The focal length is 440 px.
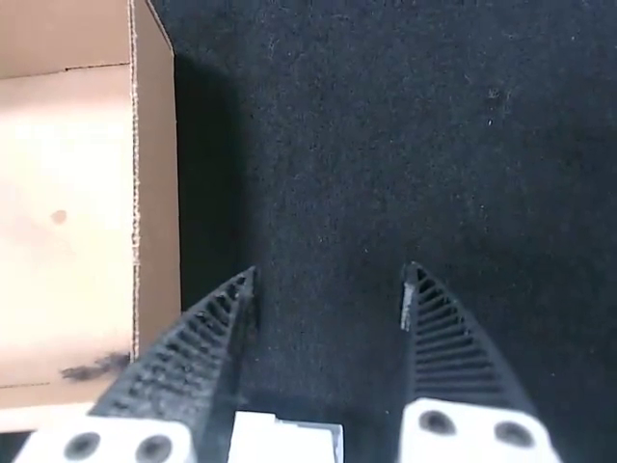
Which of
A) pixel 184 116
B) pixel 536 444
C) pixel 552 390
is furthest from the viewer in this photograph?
pixel 184 116

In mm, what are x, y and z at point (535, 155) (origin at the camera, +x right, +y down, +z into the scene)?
(97, -30, 184)

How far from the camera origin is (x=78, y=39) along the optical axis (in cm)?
18.5

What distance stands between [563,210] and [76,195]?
20.6 centimetres

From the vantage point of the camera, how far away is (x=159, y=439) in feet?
0.25

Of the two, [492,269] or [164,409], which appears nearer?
[164,409]

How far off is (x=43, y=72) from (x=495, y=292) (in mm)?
223

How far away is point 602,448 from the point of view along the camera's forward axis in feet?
0.53

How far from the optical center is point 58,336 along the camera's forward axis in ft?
0.60

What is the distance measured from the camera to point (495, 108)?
7.45 inches

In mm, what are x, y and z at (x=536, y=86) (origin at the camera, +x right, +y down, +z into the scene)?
(101, -61, 190)

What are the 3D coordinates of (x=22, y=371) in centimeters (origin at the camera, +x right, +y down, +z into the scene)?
(-11.5, 6.0, 18.0)

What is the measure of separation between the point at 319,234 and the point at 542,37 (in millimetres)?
134

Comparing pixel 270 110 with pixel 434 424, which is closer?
pixel 434 424

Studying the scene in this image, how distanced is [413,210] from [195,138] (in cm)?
10.0

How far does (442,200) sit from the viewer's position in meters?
0.18

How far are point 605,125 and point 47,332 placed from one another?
25.0 centimetres

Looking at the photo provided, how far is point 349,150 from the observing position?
18.8 cm

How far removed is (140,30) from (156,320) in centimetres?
10.4

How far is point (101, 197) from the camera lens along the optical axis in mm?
194

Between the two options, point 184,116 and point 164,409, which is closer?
point 164,409

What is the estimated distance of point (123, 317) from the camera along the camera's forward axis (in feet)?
0.60

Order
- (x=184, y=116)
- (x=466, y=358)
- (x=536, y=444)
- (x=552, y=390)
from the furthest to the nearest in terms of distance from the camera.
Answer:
(x=184, y=116)
(x=552, y=390)
(x=466, y=358)
(x=536, y=444)
